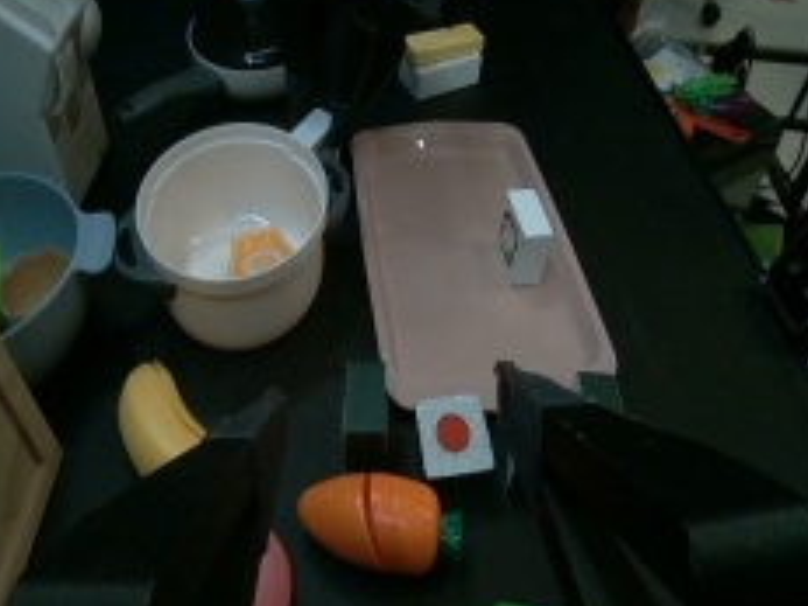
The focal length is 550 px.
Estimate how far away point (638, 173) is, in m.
0.523
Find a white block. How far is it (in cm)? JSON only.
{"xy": [526, 232], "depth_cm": 41.1}
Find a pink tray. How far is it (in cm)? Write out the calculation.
Position in the image: (428, 194)
Edge pixels: (369, 282), (568, 240)
Span in the image = sqrt((568 - 369)^2 + (282 - 240)^2) = 203 px
True span: about 17.2 cm
Distance = focal length * true span / span in the image = 550 * 17.2 / 203 = 46.6 cm
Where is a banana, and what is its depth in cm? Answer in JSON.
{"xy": [155, 422], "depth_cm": 32.1}
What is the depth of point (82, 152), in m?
0.459
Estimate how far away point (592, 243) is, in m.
0.470
